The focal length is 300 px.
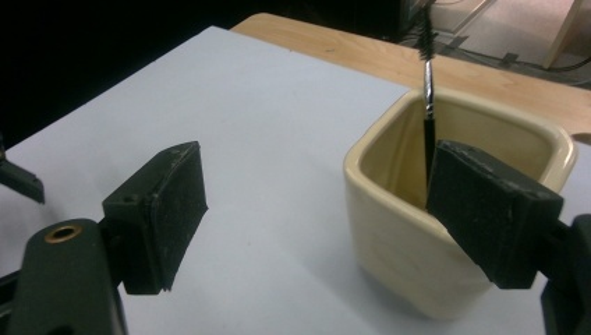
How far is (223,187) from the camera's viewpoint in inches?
11.69

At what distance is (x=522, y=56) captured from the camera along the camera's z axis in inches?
52.23

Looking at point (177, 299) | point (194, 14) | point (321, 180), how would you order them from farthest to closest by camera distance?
point (194, 14)
point (321, 180)
point (177, 299)

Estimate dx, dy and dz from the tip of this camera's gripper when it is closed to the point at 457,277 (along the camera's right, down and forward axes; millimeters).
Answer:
(66, 44, 26)

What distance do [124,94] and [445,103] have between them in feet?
1.453

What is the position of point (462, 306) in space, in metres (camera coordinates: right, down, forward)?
(0.093, 0.078, 0.168)

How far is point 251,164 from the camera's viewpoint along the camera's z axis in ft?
1.014

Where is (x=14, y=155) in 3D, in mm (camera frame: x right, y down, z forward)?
(-372, -15, 399)

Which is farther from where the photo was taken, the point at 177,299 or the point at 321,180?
the point at 321,180

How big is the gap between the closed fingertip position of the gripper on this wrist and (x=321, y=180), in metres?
0.168

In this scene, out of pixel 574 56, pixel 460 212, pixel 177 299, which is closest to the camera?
pixel 460 212

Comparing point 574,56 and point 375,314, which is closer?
point 375,314

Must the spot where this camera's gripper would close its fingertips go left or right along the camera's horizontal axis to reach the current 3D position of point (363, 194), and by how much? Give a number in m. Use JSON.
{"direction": "right", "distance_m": 0.022}

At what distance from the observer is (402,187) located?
0.739ft

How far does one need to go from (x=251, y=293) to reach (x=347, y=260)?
76mm

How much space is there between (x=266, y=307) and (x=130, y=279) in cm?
16.4

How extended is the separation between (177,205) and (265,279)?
0.167 meters

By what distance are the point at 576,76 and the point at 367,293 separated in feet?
4.983

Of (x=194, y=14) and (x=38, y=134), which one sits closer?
(x=38, y=134)

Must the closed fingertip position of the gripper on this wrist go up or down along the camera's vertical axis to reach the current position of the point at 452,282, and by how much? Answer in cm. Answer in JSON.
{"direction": "down", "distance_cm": 4.9}

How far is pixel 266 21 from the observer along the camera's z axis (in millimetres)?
556

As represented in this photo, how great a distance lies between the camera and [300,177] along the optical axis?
0.938 ft

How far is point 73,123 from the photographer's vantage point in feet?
1.385

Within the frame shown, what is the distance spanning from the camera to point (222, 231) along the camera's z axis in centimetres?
26.5

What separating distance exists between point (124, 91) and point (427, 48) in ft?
1.421

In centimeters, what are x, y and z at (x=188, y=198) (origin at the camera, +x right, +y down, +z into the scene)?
(-3.1, 0.9, 8.9)

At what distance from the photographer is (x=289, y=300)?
0.217 m
